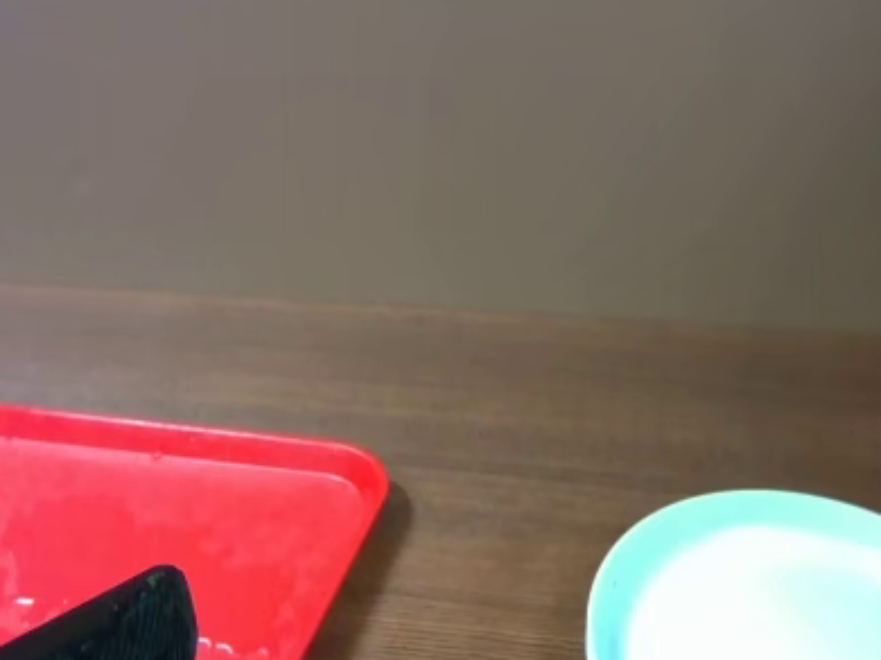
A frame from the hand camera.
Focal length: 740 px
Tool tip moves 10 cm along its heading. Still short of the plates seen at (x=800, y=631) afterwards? yes
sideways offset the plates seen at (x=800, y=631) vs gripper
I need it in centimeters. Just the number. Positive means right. +11.0
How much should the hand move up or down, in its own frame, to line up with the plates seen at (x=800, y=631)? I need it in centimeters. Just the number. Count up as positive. -17.8
